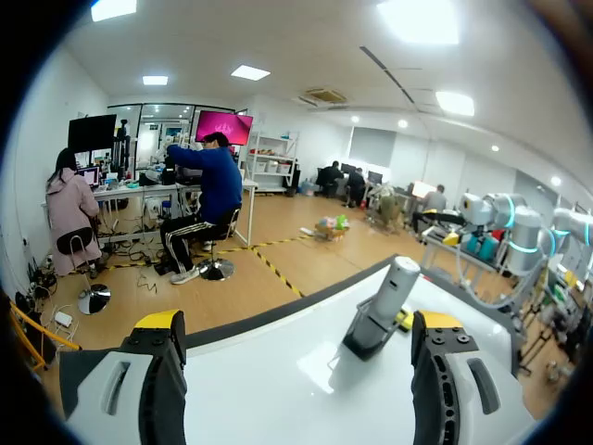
What's the camera's distance to the probe @ (384, 298)? Tell me briefly. Answer: From the viewpoint of this photo, the probe @ (384, 298) is 0.27 metres away.
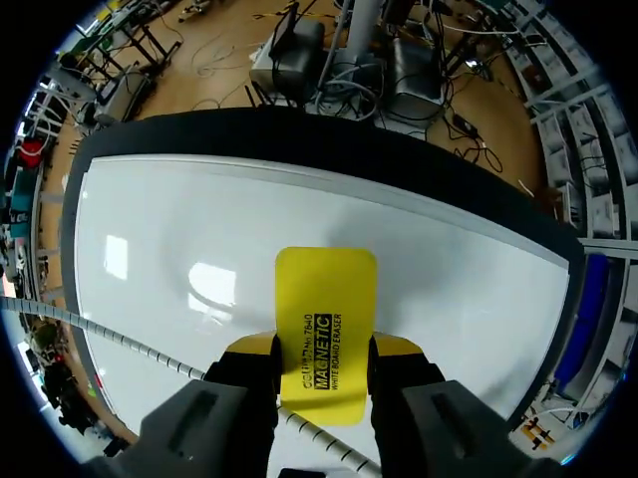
What's the camera's distance to the surface at (376, 236)? Tell me briefly. Answer: From the viewpoint of this photo, the surface at (376, 236) is 0.17 metres away.
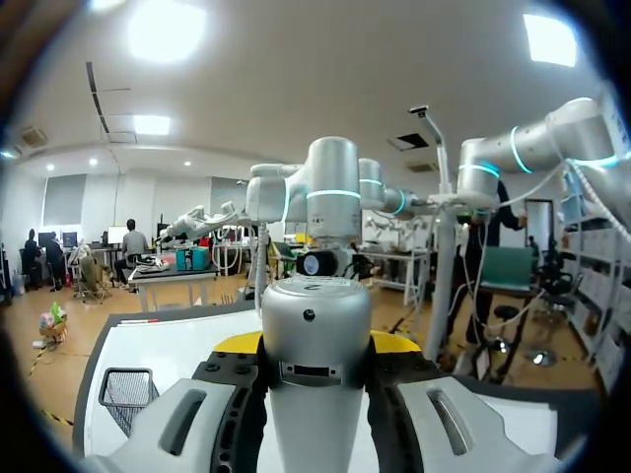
What's the camera's distance to the surface at (409, 263)? Tell me briefly. Answer: From the viewpoint of this photo, the surface at (409, 263) is 2.91 metres away.
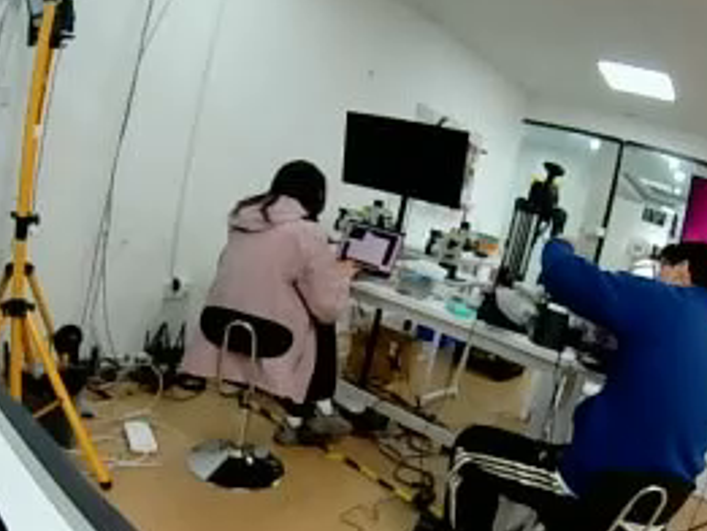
What's the camera's distance to the surface at (158, 41)? Tell me briefly. Answer: From the viewpoint of this photo, the surface at (158, 41) is 2.64 metres away.
